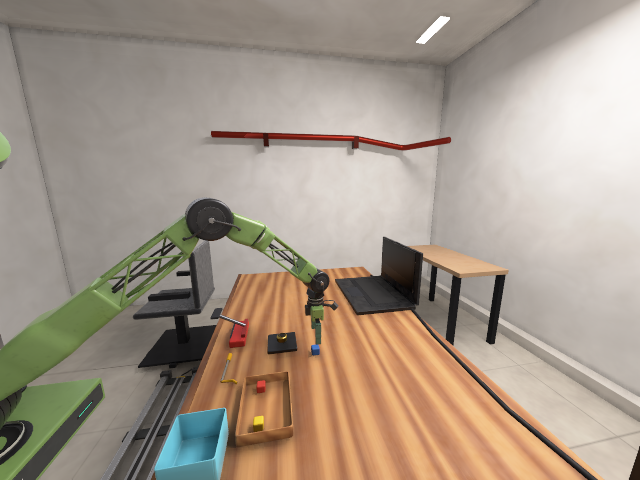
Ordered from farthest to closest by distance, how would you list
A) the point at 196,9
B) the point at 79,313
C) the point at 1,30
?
the point at 1,30, the point at 196,9, the point at 79,313

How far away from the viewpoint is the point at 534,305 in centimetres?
220.5

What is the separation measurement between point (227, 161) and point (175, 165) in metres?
0.589

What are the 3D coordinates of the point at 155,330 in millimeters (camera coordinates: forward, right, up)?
(2538, -1719, -946)

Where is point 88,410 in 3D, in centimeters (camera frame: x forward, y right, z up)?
(74.7, -71.2, -52.4)

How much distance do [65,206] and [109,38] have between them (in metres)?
1.857

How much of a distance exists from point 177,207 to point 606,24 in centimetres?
405.0

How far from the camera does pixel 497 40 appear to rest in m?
2.449

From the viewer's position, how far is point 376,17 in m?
2.270

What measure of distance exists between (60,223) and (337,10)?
3.679m

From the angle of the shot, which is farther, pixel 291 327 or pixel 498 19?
pixel 498 19

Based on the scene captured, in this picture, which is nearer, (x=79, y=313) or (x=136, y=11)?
(x=79, y=313)

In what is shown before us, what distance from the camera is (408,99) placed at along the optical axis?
10.439 ft

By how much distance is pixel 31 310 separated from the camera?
8.065 ft

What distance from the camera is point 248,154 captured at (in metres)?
2.972

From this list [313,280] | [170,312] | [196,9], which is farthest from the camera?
[196,9]

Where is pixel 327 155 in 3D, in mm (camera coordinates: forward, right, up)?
(3142, 97, 1093)

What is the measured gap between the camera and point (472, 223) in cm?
286.2

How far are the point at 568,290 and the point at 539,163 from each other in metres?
1.085

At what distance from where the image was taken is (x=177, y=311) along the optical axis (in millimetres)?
1924

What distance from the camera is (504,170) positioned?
2435 millimetres

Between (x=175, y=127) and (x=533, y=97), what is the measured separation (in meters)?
3.588

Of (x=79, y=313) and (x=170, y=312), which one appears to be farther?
(x=170, y=312)
